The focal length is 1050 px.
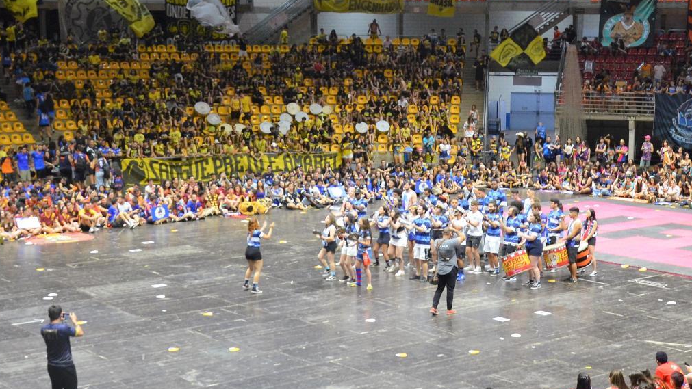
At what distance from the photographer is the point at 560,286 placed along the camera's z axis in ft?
68.1

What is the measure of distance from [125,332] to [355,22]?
34999 millimetres

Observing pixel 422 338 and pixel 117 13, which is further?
pixel 117 13

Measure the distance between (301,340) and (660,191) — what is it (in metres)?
21.2

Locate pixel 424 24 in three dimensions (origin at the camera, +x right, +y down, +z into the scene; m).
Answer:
(3.82, -8.22, 50.74)

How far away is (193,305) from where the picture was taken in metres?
19.0

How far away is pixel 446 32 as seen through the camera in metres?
50.7

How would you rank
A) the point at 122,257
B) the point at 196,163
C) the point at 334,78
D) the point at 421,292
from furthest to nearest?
1. the point at 334,78
2. the point at 196,163
3. the point at 122,257
4. the point at 421,292

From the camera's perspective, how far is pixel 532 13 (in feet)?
162

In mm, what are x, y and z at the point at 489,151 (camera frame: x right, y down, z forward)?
(5637, -1697, 40983)

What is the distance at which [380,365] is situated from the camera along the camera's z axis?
15055mm

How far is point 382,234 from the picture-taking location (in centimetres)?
2308

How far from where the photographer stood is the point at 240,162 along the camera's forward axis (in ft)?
119

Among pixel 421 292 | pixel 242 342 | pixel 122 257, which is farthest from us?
pixel 122 257

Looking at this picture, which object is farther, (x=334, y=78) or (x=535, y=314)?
(x=334, y=78)

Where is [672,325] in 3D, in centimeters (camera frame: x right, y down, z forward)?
(551, 221, 1724)

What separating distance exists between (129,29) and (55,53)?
4556mm

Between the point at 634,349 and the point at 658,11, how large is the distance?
1380 inches

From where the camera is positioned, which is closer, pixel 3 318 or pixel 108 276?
pixel 3 318

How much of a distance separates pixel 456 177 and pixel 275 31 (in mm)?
15028

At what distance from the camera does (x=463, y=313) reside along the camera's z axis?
18419 mm

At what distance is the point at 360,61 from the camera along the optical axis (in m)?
45.2

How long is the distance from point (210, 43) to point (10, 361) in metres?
30.3
